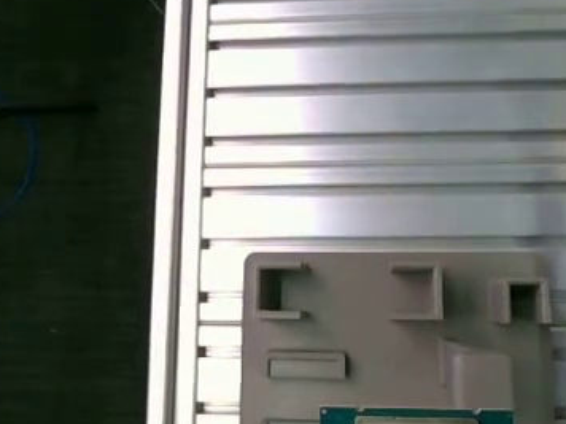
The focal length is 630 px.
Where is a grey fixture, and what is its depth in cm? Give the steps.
Pixel: (353, 323)
Edges: (240, 382), (554, 382)
Span in pixels = 554 - 240 = 314 px
Physical span ~ 21.9 cm
Distance from the camera = focal length * physical span / span in pixels = 630 * 21.9 / 314 = 43.9 cm
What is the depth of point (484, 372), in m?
0.305
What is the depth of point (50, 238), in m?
1.352
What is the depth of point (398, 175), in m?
0.475
